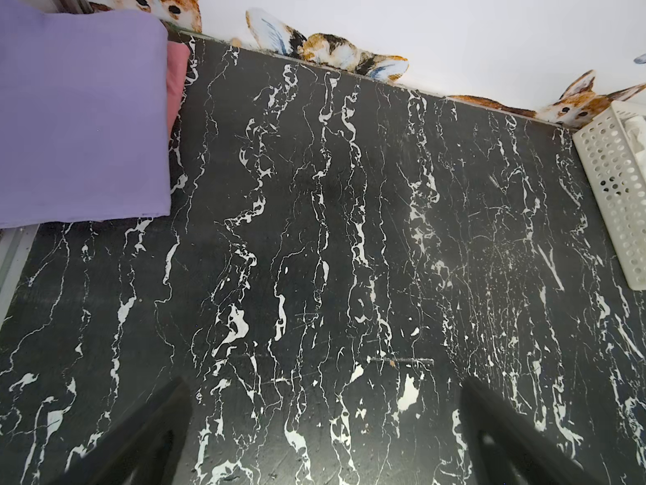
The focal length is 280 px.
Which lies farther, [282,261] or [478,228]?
[478,228]

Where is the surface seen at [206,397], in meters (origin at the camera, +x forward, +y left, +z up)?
(0.315, 0.130, -0.161)

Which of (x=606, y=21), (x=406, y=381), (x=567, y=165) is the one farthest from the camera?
(x=567, y=165)

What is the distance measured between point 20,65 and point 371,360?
0.518 metres

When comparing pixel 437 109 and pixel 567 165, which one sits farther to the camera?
pixel 567 165

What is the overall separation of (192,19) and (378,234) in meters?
0.438

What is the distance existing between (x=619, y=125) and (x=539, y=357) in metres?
0.423

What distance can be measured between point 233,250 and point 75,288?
0.565ft

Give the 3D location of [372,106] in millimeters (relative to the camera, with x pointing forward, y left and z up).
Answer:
(482, -87, 225)

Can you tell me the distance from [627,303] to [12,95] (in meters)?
0.927

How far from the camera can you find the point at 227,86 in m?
0.429

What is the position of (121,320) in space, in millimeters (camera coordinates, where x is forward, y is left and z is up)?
(317, 226, -82)

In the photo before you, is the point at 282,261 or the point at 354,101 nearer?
the point at 282,261

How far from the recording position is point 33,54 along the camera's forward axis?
1.025ft

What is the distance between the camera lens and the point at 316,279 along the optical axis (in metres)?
0.377

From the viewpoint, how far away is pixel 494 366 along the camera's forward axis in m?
0.398

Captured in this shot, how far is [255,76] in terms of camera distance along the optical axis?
44.5 cm

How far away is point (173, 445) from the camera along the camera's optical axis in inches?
3.45

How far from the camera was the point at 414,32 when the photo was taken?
0.444 metres

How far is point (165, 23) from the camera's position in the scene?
17.32 inches

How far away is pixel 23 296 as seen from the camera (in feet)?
0.997

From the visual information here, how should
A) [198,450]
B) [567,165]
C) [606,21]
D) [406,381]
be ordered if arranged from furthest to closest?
1. [567,165]
2. [606,21]
3. [406,381]
4. [198,450]

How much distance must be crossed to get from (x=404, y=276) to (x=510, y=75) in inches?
16.72
